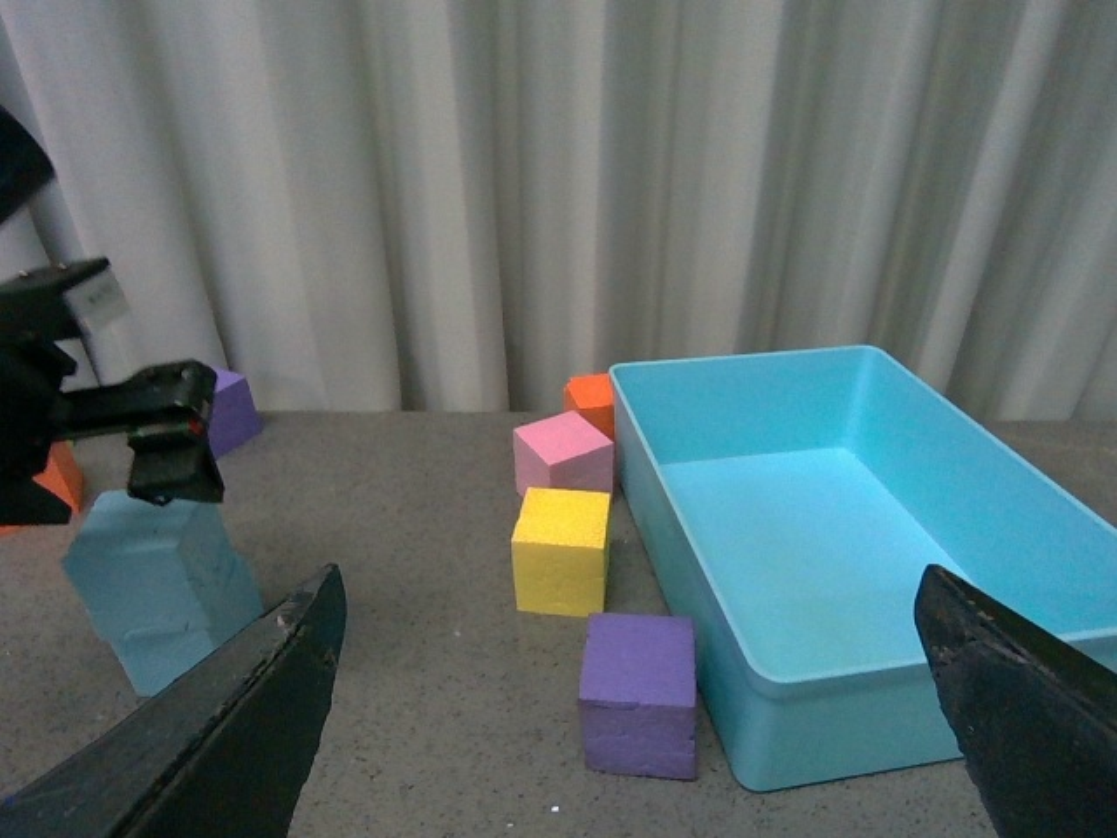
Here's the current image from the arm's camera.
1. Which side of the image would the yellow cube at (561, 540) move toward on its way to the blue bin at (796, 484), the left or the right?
right
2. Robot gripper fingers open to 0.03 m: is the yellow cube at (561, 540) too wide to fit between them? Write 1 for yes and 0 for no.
1
